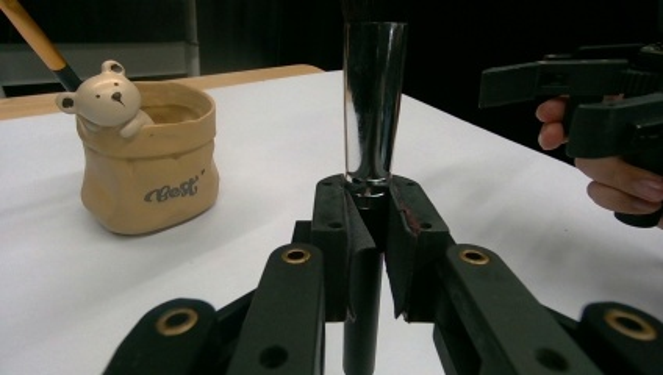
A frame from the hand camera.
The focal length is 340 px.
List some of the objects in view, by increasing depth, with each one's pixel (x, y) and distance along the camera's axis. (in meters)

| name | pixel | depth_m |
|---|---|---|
| wooden handle brush | [43, 47] | 0.147 |
| beige bear pot | [161, 175] | 0.201 |

